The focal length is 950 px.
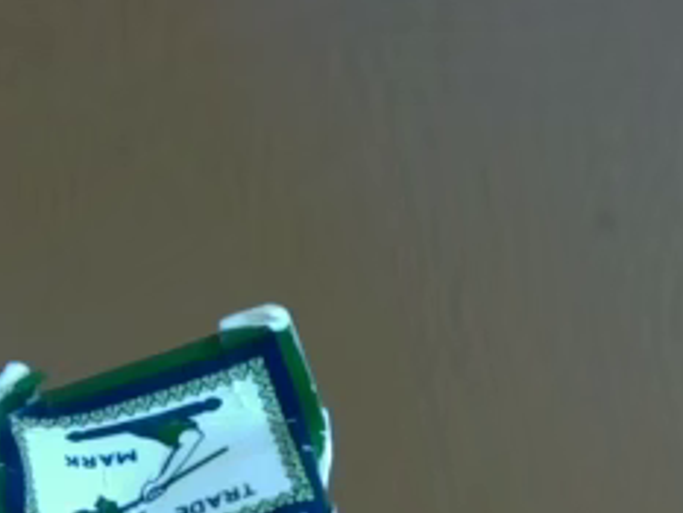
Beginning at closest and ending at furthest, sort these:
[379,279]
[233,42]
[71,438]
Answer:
1. [71,438]
2. [233,42]
3. [379,279]

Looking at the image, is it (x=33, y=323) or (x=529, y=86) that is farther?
(x=33, y=323)

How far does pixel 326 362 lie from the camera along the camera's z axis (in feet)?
0.901

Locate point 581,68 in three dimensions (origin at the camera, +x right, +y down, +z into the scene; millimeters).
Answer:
(51, -41, 218)

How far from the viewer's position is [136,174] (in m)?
0.230

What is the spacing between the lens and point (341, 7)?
206 mm

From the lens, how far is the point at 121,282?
25.2cm

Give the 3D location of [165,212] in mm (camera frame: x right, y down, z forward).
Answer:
(-45, -11, 237)

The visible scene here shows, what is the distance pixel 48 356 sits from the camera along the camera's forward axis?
0.268 m

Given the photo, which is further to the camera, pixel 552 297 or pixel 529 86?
pixel 552 297

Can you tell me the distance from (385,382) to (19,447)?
209 mm

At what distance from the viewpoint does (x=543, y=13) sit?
8.22 inches

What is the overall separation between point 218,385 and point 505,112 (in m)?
0.157

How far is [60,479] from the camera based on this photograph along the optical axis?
7.6 cm

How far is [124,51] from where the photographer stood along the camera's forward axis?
20.8cm

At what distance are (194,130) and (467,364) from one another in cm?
10.7

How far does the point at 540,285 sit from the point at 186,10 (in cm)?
11.8

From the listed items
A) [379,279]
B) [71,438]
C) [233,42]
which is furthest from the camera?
[379,279]

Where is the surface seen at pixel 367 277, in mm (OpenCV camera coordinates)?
(6, 5, 255)

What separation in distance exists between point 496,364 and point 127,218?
113 mm

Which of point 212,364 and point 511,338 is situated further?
point 511,338

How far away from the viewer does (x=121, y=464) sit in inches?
3.04
